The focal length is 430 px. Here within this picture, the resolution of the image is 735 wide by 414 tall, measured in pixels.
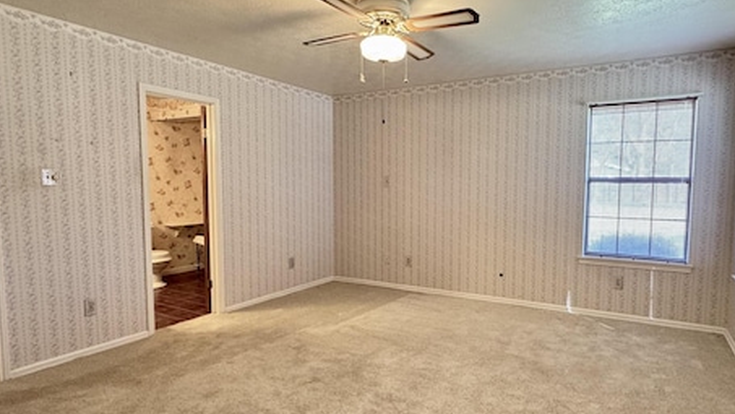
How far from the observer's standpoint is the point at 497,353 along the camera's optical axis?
3.19 metres

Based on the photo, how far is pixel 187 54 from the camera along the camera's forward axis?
13.5 feet

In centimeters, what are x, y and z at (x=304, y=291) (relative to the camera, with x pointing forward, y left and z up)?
(535, 73, -103)

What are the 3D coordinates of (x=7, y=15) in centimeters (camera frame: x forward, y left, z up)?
(315, 229, 124)

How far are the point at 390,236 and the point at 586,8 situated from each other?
11.3ft

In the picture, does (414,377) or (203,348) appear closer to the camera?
(414,377)

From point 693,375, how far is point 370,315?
107 inches

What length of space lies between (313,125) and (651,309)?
4.29 meters

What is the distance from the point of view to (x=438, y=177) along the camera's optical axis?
4.97m

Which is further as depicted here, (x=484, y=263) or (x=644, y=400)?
(x=484, y=263)

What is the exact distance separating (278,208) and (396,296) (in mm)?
1704

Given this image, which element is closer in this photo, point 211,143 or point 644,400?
point 644,400

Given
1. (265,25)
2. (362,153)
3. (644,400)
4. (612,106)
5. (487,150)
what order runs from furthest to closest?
(362,153) > (487,150) > (612,106) > (265,25) > (644,400)

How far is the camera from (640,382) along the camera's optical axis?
259 cm

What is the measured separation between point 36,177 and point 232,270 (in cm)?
180

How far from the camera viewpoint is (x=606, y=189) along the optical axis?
396 centimetres

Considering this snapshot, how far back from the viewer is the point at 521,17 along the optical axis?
2.81 m

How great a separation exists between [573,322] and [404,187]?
96.9 inches

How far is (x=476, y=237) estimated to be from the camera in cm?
475

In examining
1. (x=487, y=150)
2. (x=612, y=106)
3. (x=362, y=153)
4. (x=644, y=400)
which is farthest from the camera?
(x=362, y=153)

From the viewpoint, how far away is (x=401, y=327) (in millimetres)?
3865

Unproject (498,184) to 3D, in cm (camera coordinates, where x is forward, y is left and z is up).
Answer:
(456, -146, 25)

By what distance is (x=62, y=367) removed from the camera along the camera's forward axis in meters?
3.35
